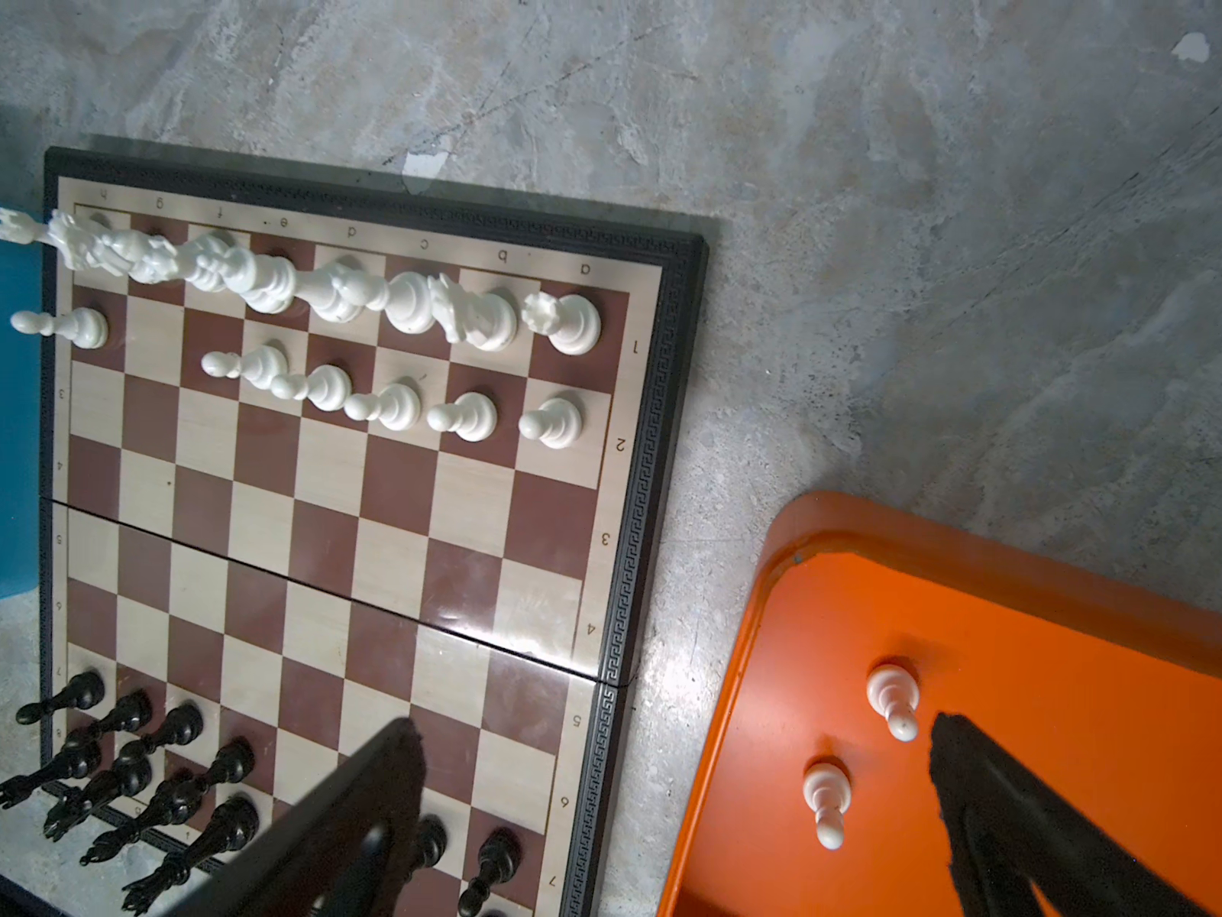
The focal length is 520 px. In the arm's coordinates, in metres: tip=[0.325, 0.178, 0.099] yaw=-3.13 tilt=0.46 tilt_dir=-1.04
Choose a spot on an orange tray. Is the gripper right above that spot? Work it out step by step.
Orange tray: at (1200, 730)
Going straight down, the gripper lands at: (729, 584)
Gap right in the picture ≈ 0.140 m
Gap up in the picture ≈ -0.031 m
Picture right, in the arm's axes = (cos(yaw), sin(yaw)) = (cos(-3.13), sin(-3.13)) = (-1.000, -0.012)
Picture up, in the arm's axes = (-sin(yaw), cos(yaw)) = (0.012, -1.000)
Move = gap right × picture right + gap up × picture up = 0.140 × (-1.000, -0.012) + (-0.031) × (0.012, -1.000) = (-0.140, 0.029) m
New position = tip + move = (0.325, 0.178) + (-0.140, 0.029) = (0.185, 0.207) m
Distance to move = √((-0.140)² + 0.029²) = 0.143 m
Lined up (within 0.02 m)? 0.143 ≥ 0.02, so no
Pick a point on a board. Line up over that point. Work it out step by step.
Board: at (324, 575)
Going straight down, the gripper lands at: (729, 584)
Gap right in the picture ≈ -0.159 m
Gap up in the picture ≈ -0.002 m
Picture right, in the arm's axes = (cos(yaw), sin(yaw)) = (cos(-3.13), sin(-3.13)) = (-1.000, -0.012)
Picture up, in the arm's axes = (-sin(yaw), cos(yaw)) = (0.012, -1.000)
Move = gap right × picture right + gap up × picture up = -0.159 × (-1.000, -0.012) + (-0.002) × (0.012, -1.000) = (0.159, 0.004) m
New position = tip + move = (0.325, 0.178) + (0.159, 0.004) = (0.484, 0.182) m
Distance to move = √(0.159² + 0.004²) = 0.159 m
Already lined up (within 0.02 m)? 0.159 ≥ 0.02, so no
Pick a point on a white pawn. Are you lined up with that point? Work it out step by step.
White pawn: at (467, 418)
Going straight down, the gripper lands at: (729, 584)
Gap right in the picture ≈ -0.084 m
Gap up in the picture ≈ 0.056 m
Picture right, in the arm's axes = (cos(yaw), sin(yaw)) = (cos(-3.13), sin(-3.13)) = (-1.000, -0.012)
Picture up, in the arm's axes = (-sin(yaw), cos(yaw)) = (0.012, -1.000)
Move = gap right × picture right + gap up × picture up = -0.084 × (-1.000, -0.012) + 0.056 × (0.012, -1.000) = (0.085, -0.055) m
New position = tip + move = (0.325, 0.178) + (0.085, -0.055) = (0.410, 0.123) m
Distance to move = √(0.085² + (-0.055)²) = 0.101 m
Lined up (within 0.02 m)? 0.101 ≥ 0.02, so no
